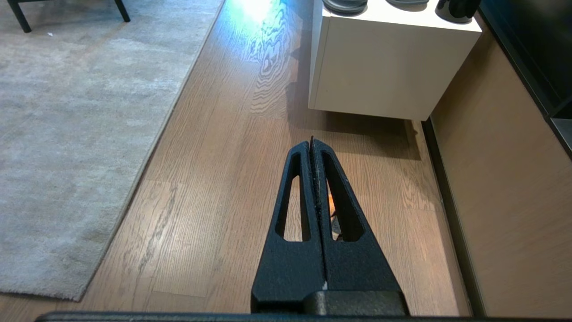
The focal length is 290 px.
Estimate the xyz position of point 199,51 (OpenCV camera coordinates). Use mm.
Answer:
(-376, -471, 1244)

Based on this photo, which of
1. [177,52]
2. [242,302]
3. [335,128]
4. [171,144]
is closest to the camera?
[242,302]

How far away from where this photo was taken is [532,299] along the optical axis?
1.752ft

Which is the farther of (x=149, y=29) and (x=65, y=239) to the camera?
(x=149, y=29)

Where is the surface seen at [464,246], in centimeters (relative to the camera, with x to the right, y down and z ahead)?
(46.4, 22.5, 73.7)

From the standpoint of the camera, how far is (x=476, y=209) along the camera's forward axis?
716 millimetres

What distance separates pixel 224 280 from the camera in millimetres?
691

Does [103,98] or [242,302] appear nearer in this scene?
[242,302]

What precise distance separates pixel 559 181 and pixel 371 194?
435 mm

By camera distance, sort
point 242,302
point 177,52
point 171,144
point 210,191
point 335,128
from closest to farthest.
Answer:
point 242,302 → point 210,191 → point 171,144 → point 335,128 → point 177,52

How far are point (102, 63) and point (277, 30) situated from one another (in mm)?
776

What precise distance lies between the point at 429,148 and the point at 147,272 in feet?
3.08

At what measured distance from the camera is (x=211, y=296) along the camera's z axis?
66.9cm

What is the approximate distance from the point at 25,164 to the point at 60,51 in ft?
1.92

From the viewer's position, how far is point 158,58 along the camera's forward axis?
3.910 feet

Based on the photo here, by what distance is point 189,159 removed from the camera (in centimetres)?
90.0

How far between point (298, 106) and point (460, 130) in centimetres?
54.1

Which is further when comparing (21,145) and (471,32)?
(21,145)

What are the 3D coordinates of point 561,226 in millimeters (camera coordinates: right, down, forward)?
(482, 116, 493)

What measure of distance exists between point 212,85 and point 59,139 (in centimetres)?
53.8

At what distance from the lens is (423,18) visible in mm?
712

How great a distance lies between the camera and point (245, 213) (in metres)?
0.80

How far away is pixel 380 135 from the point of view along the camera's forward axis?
40.22 inches
